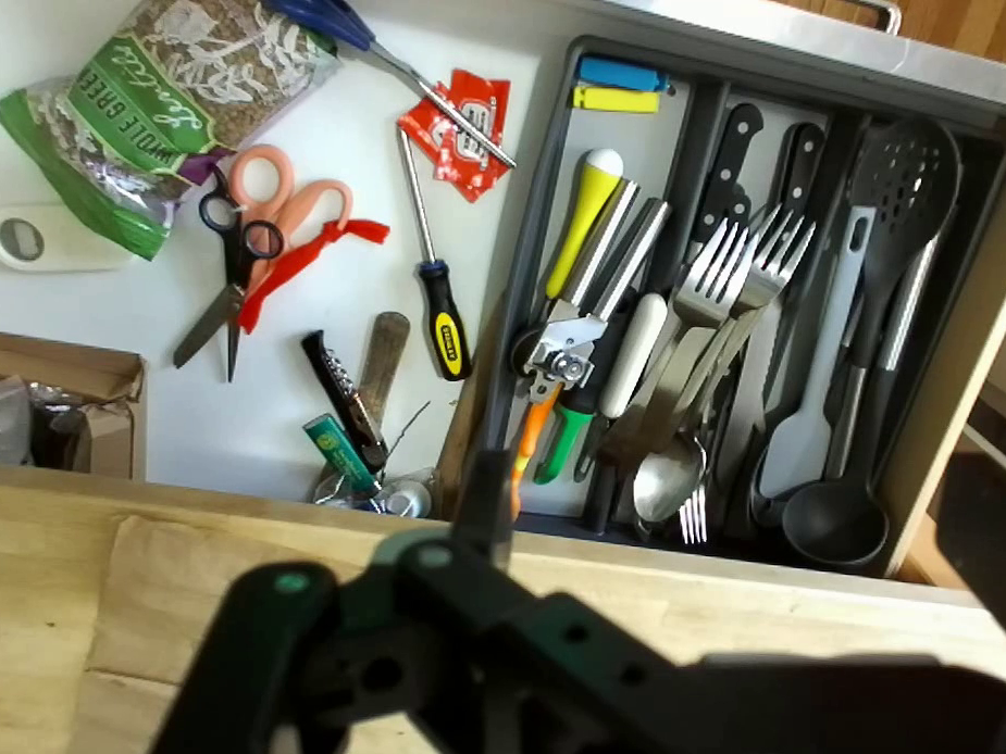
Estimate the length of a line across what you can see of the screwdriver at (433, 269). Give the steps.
Real size: about 18.8 cm
Edges: (402, 131), (458, 380)
Size in pixels = sqrt((458 - 402)^2 + (380 - 131)^2) = 255 px
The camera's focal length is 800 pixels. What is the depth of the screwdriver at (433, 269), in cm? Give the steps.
Depth = focal length * real size / size in pixels = 800 * 18.8 / 255 = 59.0 cm
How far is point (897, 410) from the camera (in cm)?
64.3
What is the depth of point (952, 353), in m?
0.605
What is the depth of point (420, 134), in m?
0.565
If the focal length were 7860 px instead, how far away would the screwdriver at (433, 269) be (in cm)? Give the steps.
Depth = focal length * real size / size in pixels = 7860 * 18.8 / 255 = 579.5 cm
